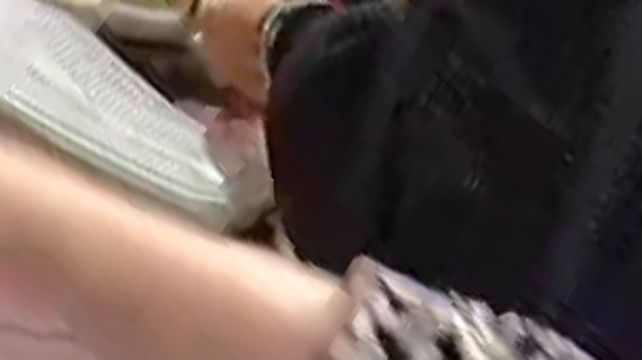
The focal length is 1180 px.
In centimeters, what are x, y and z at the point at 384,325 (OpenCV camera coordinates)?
(1.9, 4.3, 35.3)

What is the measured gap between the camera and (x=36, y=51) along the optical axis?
861 mm

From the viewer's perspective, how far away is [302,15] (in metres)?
0.732

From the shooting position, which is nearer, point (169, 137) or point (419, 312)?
point (419, 312)

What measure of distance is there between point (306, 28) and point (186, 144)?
5.50 inches

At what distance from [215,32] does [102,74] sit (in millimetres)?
137

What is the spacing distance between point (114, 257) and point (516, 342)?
0.410 feet

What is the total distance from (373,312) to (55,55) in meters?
0.571

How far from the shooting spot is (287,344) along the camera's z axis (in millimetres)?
345

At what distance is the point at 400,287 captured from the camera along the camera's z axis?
0.363 metres

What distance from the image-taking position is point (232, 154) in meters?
0.820

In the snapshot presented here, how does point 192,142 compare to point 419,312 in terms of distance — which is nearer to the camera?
point 419,312

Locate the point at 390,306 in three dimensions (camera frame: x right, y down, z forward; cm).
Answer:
(2.1, 3.8, 35.8)

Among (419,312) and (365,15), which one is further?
(365,15)

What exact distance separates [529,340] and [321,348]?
67 mm

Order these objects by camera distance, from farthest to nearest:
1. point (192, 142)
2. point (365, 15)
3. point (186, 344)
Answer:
point (192, 142)
point (365, 15)
point (186, 344)

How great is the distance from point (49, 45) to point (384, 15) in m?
0.293

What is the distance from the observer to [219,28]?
29.94 inches

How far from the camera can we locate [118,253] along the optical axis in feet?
1.160

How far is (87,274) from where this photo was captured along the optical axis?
35.9 centimetres

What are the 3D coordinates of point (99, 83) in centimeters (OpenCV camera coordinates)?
(-15.6, -6.9, 86.4)

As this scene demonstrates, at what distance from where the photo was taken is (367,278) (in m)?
0.362

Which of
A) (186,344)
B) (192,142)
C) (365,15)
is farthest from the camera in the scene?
(192,142)
